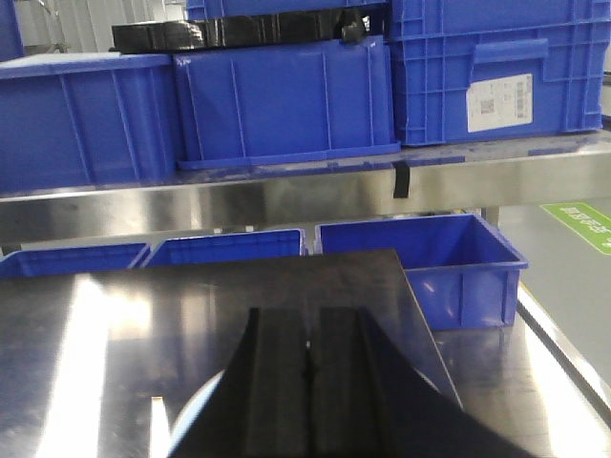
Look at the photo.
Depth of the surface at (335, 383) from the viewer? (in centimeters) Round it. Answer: 9 cm
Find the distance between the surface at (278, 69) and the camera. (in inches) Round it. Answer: 27 in
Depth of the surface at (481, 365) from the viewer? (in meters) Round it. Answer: 1.04 m
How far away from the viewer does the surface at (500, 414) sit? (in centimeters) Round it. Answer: 90 cm
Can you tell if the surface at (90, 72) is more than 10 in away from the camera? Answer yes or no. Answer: yes
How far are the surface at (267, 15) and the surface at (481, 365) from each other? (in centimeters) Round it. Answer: 84 cm
